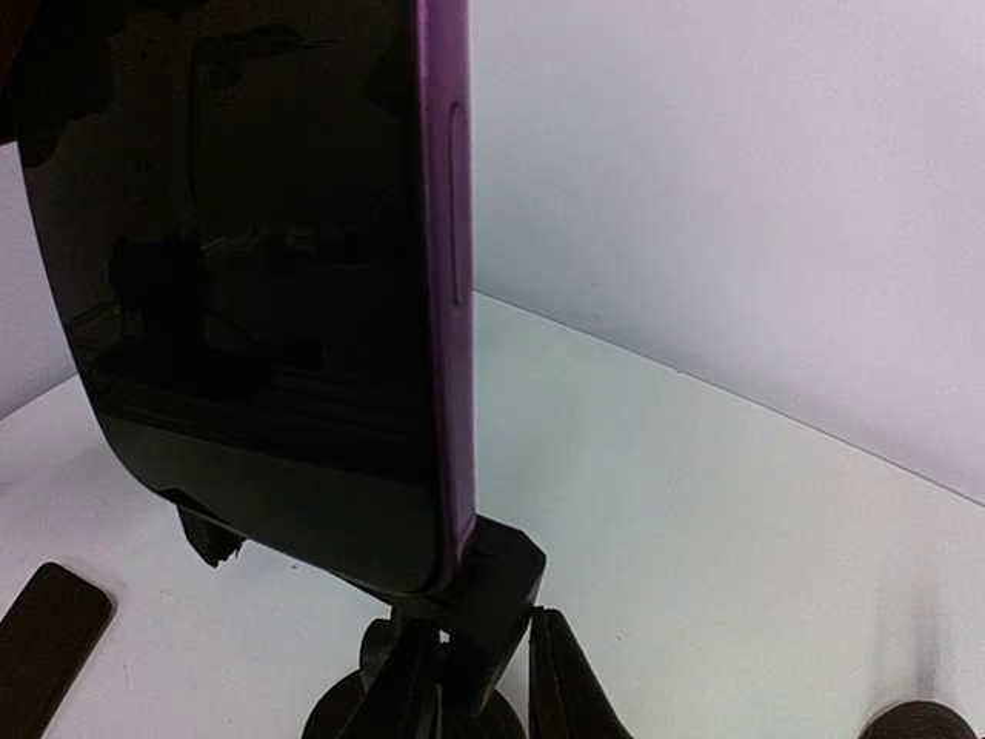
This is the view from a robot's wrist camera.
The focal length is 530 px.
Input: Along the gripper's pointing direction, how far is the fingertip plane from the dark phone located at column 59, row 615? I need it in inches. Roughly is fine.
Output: 3 in
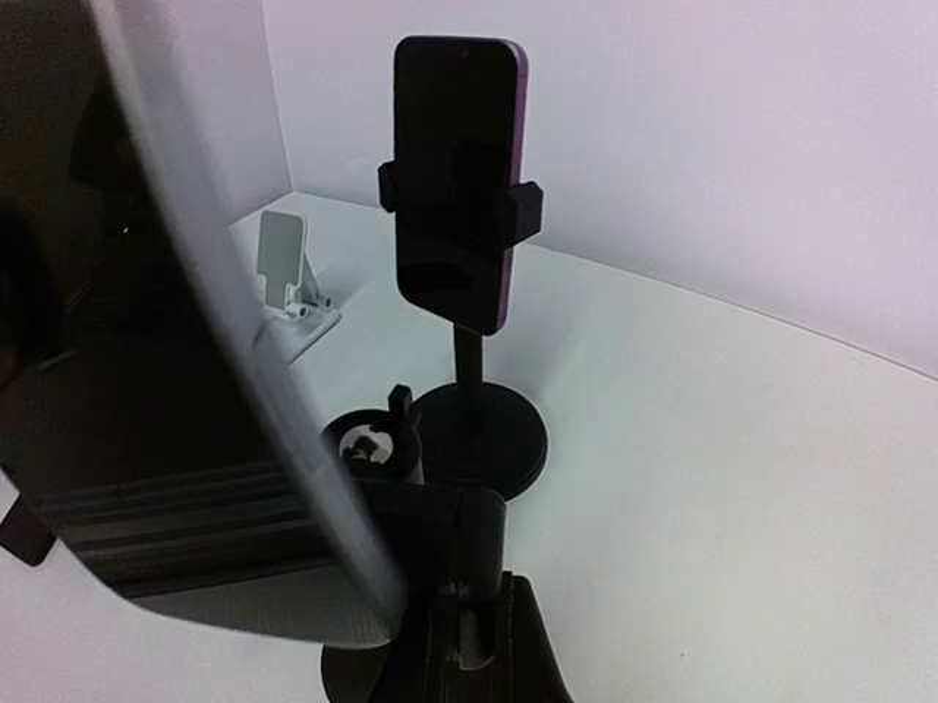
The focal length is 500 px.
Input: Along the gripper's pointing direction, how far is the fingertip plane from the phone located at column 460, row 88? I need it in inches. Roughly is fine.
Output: 7 in
